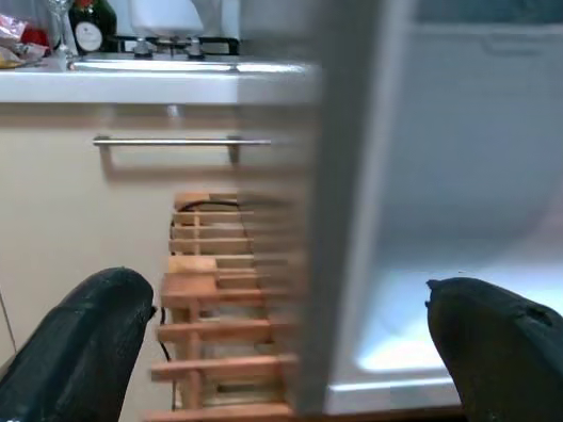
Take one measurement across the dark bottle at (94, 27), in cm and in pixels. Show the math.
Actual span ≈ 9.3 cm
Edges: (71, 27), (116, 27)
Apparent span = 116 − 71 = 45 px
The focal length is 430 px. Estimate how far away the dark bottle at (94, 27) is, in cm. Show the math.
Distance = focal length × actual span / apparent span = 430 × 9.3 / 45 = 88.9 cm
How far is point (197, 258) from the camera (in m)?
0.440
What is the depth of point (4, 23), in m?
0.618
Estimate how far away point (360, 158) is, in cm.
19.5
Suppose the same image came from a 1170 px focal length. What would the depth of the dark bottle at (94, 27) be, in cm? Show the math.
Distance = focal length × actual span / apparent span = 1170 × 9.3 / 45 = 241.8 cm
